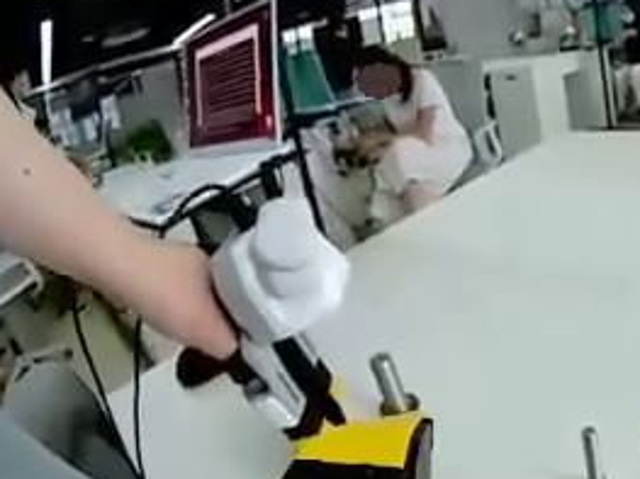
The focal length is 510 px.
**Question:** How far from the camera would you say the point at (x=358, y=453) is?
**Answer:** I'd say 9.4 cm.

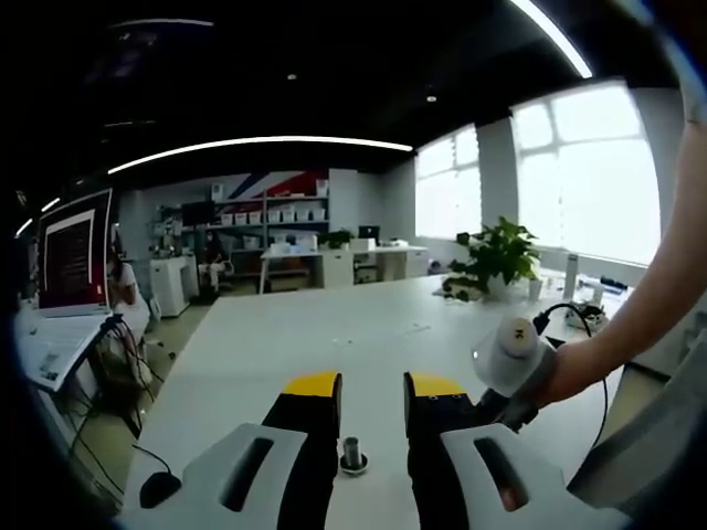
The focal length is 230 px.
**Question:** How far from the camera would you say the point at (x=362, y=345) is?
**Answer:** I'd say 59.6 cm.

